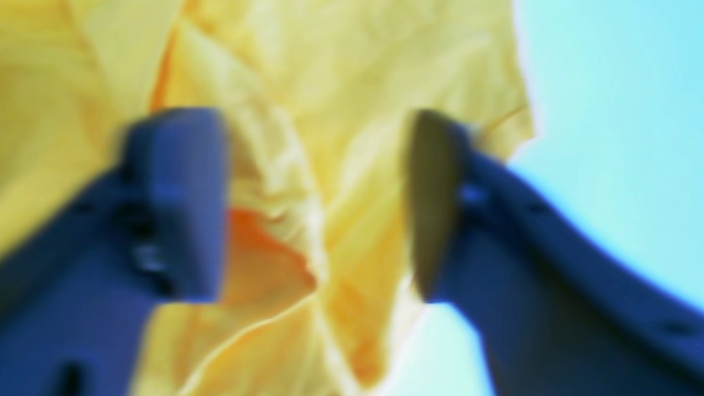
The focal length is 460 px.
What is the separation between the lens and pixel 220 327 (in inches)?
7.00

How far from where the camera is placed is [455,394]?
0.699ft

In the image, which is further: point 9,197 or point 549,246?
point 9,197

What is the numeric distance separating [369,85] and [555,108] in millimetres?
94

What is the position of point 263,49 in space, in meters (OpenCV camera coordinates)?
(-0.039, -0.066, 0.197)

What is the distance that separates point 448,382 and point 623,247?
105 millimetres

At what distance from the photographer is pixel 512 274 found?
0.079 meters

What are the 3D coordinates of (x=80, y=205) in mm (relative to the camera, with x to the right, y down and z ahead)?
(-49, 1, 79)

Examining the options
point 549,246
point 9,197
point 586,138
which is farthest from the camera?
point 586,138

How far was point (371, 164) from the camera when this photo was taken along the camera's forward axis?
0.203 m

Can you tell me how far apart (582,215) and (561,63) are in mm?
75

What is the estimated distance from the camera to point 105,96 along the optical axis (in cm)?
18.1

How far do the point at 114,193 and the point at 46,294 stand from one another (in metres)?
0.026

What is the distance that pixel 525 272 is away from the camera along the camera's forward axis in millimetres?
76

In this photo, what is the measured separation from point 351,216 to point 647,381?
0.151 m

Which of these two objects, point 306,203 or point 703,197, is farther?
point 703,197

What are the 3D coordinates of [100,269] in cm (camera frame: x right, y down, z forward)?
(-4.2, 1.2, 7.4)

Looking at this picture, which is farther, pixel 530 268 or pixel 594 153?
pixel 594 153

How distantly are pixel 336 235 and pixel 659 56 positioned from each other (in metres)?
0.190

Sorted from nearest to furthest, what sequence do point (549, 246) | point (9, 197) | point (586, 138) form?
point (549, 246), point (9, 197), point (586, 138)

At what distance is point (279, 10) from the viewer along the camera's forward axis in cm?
20.0

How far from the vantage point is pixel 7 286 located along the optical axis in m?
0.061

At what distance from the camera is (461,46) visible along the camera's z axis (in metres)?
0.217
